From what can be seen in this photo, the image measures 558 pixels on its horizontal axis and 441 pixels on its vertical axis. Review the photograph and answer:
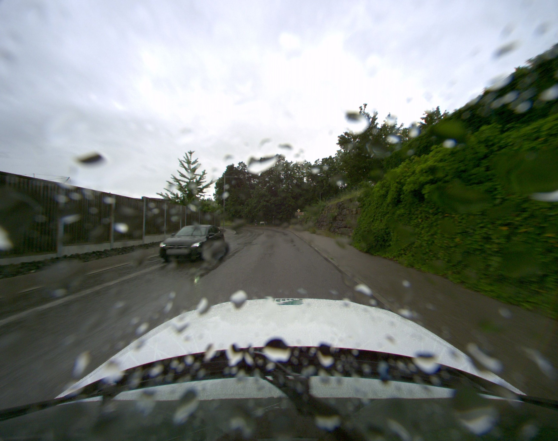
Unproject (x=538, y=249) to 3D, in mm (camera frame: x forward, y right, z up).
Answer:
(3411, 4182, -491)

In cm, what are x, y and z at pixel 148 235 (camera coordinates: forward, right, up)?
(1371, -885, -107)

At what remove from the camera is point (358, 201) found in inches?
501

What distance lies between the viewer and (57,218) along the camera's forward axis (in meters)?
8.24

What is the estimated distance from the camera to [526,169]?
3.99 metres

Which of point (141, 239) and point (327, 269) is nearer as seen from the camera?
point (327, 269)

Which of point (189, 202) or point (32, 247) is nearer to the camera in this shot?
point (32, 247)

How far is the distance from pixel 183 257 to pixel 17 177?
5.87 metres

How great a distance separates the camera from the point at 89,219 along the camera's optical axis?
31.4 feet

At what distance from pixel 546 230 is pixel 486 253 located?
1.02 m

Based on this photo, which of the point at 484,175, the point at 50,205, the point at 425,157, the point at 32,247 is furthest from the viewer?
the point at 50,205

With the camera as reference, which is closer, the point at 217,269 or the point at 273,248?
the point at 217,269

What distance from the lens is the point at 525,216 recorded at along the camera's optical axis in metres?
3.81

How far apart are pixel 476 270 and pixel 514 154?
2458mm

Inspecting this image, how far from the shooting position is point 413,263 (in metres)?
6.09

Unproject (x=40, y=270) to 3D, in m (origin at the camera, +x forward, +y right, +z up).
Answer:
(6.41, -7.44, -1.55)

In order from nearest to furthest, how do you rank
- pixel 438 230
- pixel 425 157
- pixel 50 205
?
pixel 438 230 → pixel 425 157 → pixel 50 205

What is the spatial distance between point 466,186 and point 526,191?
1.37 meters

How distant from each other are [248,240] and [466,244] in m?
14.1

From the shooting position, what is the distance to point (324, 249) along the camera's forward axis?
33.7 ft

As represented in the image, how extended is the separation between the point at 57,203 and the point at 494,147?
47.0 ft

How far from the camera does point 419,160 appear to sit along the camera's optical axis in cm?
736

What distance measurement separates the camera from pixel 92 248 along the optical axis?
972 cm
